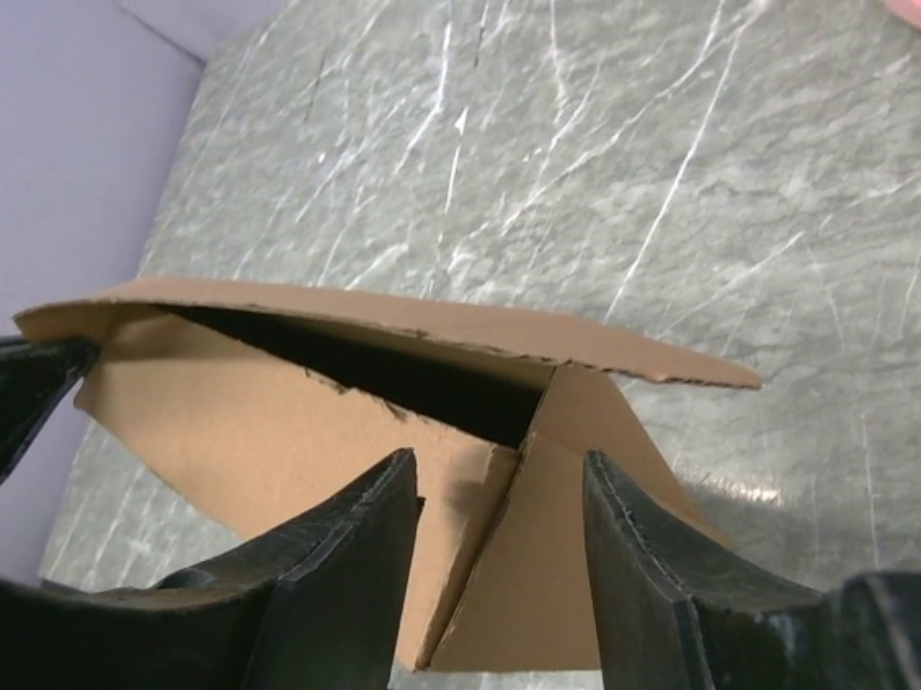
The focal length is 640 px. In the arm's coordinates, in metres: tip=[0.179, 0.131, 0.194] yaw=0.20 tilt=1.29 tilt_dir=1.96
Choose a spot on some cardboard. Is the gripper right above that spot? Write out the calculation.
Cardboard: at (258, 395)
Going straight down, the gripper lands at: (543, 483)
Offset right in the image ≈ -0.110 m
Offset up in the image ≈ 0.042 m
Image right, in the arm's axes = (cos(yaw), sin(yaw)) = (cos(0.20), sin(0.20)) = (0.980, 0.199)
Image up, in the arm's axes = (-sin(yaw), cos(yaw)) = (-0.199, 0.980)
Move = offset right × image right + offset up × image up = -0.110 × (0.980, 0.199) + 0.042 × (-0.199, 0.980) = (-0.116, 0.019) m
New position = tip + move = (0.179, 0.131) + (-0.116, 0.019) = (0.063, 0.150) m
Length of the move = √((-0.116)² + 0.019²) = 0.118 m
Lined up (within 0.02 m)? 0.118 ≥ 0.02, so no
